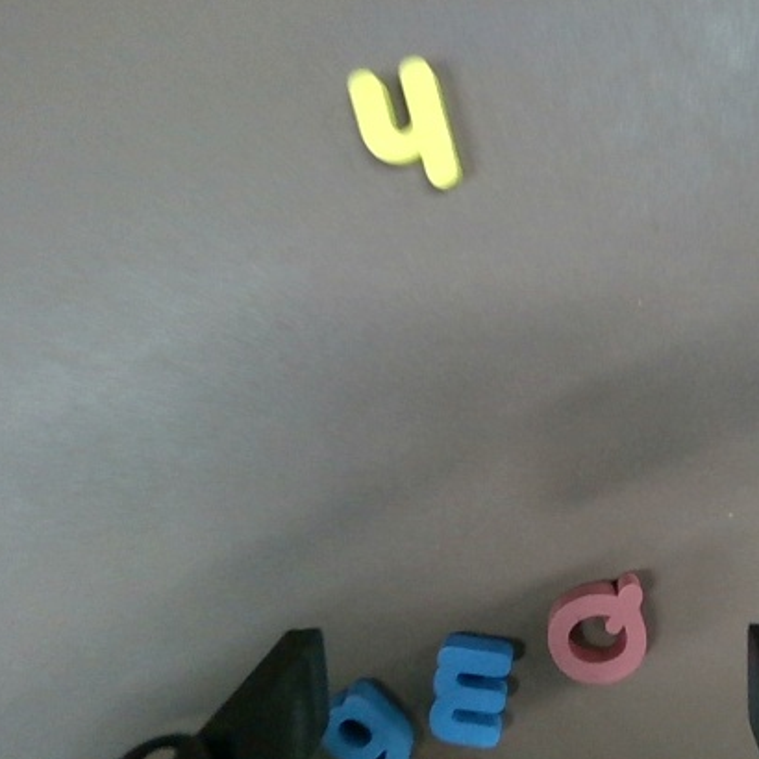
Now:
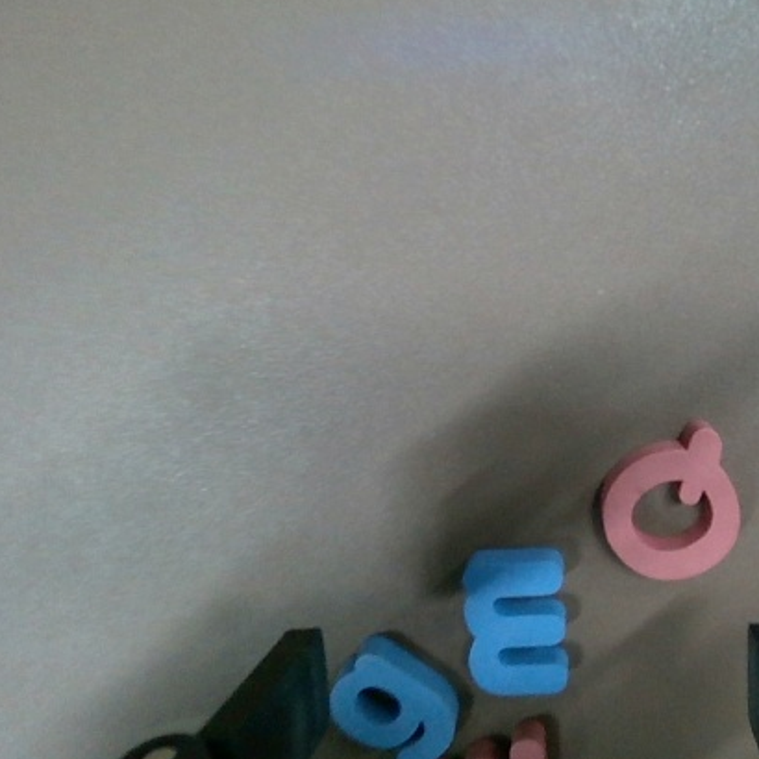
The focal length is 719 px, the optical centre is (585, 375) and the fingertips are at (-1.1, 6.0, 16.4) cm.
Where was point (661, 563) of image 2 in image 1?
[584, 671]
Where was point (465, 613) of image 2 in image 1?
[434, 679]
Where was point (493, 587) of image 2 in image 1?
[459, 664]
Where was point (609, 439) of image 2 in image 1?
[564, 573]
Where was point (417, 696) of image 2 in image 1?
[385, 731]
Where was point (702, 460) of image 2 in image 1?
[626, 605]
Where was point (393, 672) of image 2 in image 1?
[370, 711]
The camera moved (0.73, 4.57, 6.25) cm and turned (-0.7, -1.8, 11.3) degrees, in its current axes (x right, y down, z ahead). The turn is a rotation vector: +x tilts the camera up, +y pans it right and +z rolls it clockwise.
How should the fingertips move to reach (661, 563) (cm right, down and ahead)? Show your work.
Same point in image 1: (584, 671)
Lens distortion: small
With the camera's turn undone = (584, 671) rotated by (0.7, 1.8, -11.3) degrees = (663, 654)
Disparity in y = 654 − 563 = 91 px
Pixels from centre = 654 − 375 = 279 px
Depth = (focal length × move down − pixels from centre × move ahead) / disparity = (719 × 4.57 − 279 × 6.25) / 91 = (3285.83 − 1743.75) / 91 = 1542.08 / 91 = 16.9 cm
Right of the camera = (x − centre x) × depth / focal length = (661 − 585) × 16.9 / 719 = 1.8 cm
Down from the camera = (y − centre y) × depth / focal length = (563 − 375) × 16.9 / 719 = 4.4 cm
Offset = (right, down, depth) − fingertips = (1.8, 4.4, 16.9) − (-1.1, 6.0, 16.4) = (2.9, -1.6, 0.5) cm
Between the fingers? maybe
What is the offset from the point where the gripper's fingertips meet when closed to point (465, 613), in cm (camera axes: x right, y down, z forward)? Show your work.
Same point in image 1: (434, 679)
Lens distortion: small
With the camera's turn undone = (434, 679) rotated by (0.7, 1.8, -11.3) degrees = (519, 689)
Disparity in y = 689 − 613 = 76 px
Pixels from centre = 689 − 375 = 314 px
Depth = (focal length × move down − pixels from centre × move ahead) / disparity = (719 × 4.57 − 314 × 6.25) / 76 = (3285.83 − 1962.5) / 76 = 1323.33 / 76 = 17.4 cm
Right of the camera = (x − centre x) × depth / focal length = (465 − 585) × 17.4 / 719 = -2.9 cm
Down from the camera = (y − centre y) × depth / focal length = (613 − 375) × 17.4 / 719 = 5.8 cm
Offset = (right, down, depth) − fingertips = (-2.9, 5.8, 17.4) − (-1.1, 6.0, 16.4) = (-1.8, -0.2, 1.0) cm
Between the fingers? maybe
